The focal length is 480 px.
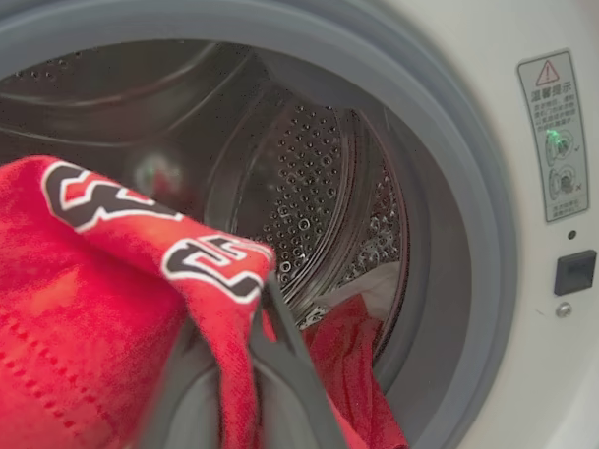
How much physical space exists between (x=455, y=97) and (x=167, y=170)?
1.182ft

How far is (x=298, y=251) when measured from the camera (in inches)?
23.22

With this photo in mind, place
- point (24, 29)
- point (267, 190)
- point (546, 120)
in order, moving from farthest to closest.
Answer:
point (267, 190)
point (546, 120)
point (24, 29)

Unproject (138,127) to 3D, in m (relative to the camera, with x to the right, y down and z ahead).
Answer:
(-0.157, -0.095, 0.457)

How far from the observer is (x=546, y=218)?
0.707ft

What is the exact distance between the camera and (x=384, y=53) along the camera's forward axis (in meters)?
0.18

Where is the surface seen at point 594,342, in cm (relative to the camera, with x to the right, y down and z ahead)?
(14.3, 5.8, 24.6)

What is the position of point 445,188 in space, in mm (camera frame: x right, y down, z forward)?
(58, -14, 200)

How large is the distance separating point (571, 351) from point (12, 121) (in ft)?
1.54

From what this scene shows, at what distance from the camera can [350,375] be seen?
1.046ft

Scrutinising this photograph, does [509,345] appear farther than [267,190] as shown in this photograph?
No

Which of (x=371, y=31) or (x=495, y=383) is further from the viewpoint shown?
(x=495, y=383)

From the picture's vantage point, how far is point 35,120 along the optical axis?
43.0 cm

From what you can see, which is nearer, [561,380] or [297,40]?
[297,40]

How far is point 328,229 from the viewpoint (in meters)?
0.59

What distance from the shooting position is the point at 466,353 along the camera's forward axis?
0.23m

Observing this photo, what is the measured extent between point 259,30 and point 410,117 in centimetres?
6.4

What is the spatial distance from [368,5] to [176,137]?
0.34 metres

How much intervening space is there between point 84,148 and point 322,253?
0.983ft

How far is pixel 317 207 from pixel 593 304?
0.36m

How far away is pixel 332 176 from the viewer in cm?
56.4

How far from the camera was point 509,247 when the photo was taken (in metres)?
0.21

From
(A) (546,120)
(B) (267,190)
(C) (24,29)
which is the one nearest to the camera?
(C) (24,29)
